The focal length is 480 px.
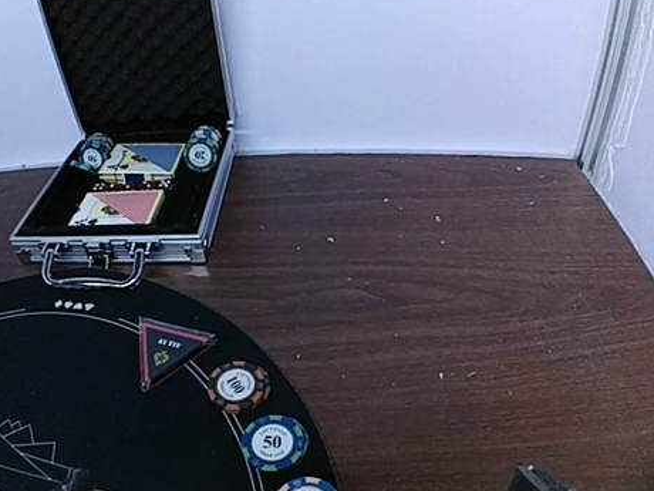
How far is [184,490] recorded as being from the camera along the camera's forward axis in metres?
0.266

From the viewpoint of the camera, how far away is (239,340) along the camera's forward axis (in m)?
0.358

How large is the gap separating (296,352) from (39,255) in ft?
0.911

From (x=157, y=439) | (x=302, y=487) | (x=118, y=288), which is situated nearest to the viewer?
(x=302, y=487)

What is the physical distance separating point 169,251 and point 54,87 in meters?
0.316

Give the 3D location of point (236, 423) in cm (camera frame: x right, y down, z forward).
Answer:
(-5.9, 11.9, 30.4)

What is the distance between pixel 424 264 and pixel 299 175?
7.37 inches

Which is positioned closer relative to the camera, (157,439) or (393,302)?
(157,439)

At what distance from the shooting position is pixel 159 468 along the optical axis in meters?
0.275

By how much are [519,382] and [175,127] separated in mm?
469

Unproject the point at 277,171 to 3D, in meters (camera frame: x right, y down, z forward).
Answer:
(-0.056, -0.085, 0.548)

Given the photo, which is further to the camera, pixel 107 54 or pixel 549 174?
pixel 549 174

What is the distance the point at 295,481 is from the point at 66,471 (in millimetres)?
157

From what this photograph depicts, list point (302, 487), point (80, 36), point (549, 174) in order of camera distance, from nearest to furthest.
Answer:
1. point (302, 487)
2. point (80, 36)
3. point (549, 174)

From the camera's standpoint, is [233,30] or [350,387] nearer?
[350,387]

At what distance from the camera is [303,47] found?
0.520m

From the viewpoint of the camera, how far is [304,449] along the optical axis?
0.285 meters

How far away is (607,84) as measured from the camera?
526 millimetres

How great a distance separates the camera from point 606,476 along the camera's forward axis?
0.267 metres

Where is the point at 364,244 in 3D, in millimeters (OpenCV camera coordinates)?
(35, -1, 450)

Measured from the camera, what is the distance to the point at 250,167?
556 millimetres

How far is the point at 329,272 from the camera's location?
42.1cm

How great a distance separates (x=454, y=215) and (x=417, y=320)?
0.490 ft
